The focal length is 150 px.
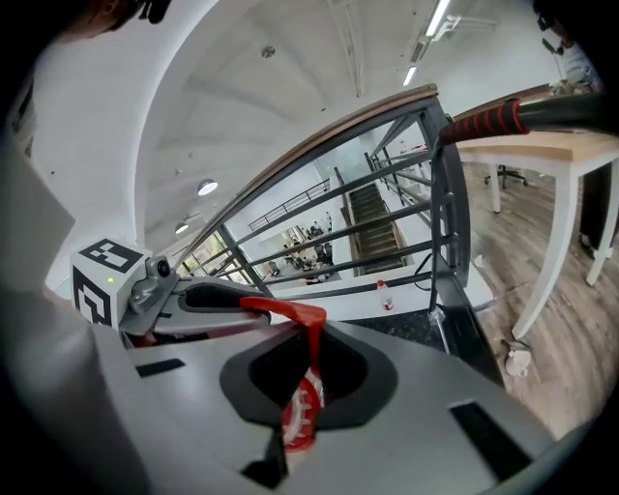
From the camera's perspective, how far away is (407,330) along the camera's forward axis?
0.52 m

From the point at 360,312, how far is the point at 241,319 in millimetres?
811

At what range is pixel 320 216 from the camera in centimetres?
682.6

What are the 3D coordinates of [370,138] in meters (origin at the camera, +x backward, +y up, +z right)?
(-5.209, 4.772, 2.569)

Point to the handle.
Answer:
[309,334]

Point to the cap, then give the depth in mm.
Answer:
[380,283], 653 mm

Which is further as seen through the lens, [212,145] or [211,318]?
[212,145]

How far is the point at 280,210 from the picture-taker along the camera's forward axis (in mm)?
7240

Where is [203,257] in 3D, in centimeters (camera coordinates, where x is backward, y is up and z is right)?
(-656.6, -48.7, -562.5)

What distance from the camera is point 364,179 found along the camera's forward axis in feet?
1.68

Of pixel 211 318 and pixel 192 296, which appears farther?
pixel 192 296

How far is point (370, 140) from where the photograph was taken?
206.17 inches

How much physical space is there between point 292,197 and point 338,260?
4910 mm

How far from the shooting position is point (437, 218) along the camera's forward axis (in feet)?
1.04

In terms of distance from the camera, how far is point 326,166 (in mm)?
6583

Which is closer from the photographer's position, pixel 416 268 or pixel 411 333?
pixel 411 333

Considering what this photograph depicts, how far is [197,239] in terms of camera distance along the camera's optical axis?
107.8 centimetres

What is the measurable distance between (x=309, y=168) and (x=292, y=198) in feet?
5.75

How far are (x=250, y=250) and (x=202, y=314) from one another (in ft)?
28.10
